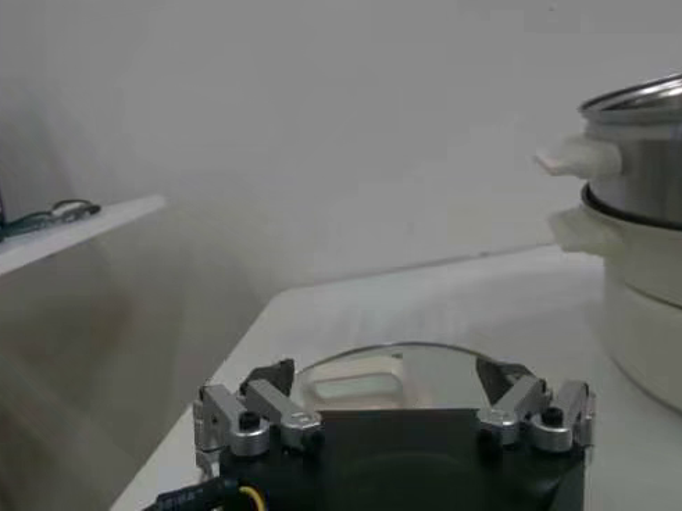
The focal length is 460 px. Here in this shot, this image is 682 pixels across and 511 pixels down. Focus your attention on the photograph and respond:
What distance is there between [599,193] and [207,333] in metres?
0.71

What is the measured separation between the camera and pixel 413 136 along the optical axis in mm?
671

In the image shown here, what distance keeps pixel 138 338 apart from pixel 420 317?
1.923 feet

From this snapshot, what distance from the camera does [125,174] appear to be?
0.78m

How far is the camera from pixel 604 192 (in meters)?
0.33

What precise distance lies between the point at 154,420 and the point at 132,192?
0.47 m

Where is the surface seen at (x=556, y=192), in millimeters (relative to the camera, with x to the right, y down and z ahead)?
(317, -93, 656)

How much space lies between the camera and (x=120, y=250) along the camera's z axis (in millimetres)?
831

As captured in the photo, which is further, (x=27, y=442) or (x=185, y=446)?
(x=27, y=442)

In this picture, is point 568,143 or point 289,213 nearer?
point 568,143

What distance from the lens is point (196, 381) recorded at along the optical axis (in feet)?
2.93

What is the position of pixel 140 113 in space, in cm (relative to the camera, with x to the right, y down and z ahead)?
(-31.8, -22.6, 74.1)

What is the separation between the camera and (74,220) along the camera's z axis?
60.2 centimetres

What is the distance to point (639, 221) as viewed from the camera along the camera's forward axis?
0.29m

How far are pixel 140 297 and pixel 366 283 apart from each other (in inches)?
16.91

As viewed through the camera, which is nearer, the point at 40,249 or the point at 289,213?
the point at 40,249

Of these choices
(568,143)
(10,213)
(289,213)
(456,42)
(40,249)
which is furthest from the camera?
(10,213)

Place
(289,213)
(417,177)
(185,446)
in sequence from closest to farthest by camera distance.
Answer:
1. (185,446)
2. (417,177)
3. (289,213)

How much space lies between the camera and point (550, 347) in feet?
1.44

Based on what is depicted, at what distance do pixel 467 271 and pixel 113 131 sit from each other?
60.9cm

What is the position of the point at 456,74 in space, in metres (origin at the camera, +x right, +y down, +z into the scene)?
(0.162, -0.253, 0.631)

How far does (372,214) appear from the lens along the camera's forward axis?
2.367ft

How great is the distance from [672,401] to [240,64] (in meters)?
0.66
